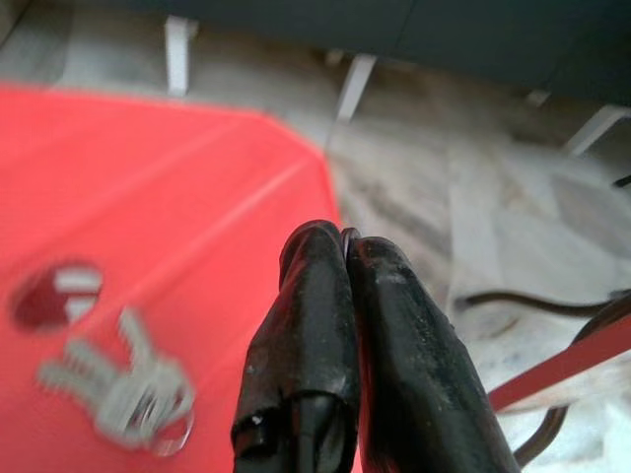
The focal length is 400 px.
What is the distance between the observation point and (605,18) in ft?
2.591

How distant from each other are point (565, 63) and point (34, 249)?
1025mm

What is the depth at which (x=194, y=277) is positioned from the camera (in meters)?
0.166

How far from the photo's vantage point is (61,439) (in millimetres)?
121

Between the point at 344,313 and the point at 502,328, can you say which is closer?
the point at 344,313

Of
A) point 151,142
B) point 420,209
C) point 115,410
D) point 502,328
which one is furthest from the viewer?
point 420,209

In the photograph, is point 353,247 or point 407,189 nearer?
point 353,247

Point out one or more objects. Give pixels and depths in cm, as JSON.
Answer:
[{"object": "silver keys", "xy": [123, 389], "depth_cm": 13.0}]

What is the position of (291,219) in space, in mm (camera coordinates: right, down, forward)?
(-11, -5, 201)

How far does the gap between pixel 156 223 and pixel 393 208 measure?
0.734 meters

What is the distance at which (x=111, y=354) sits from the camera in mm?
137

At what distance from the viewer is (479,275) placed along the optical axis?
819mm

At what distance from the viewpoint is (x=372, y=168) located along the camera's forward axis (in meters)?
0.924

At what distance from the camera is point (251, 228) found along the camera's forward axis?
0.190 m

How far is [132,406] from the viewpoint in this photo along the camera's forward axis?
0.420 ft

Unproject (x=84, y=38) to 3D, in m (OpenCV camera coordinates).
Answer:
(-0.545, -0.453, 0.943)

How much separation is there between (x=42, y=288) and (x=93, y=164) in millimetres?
67

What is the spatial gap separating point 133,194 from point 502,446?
0.177 meters
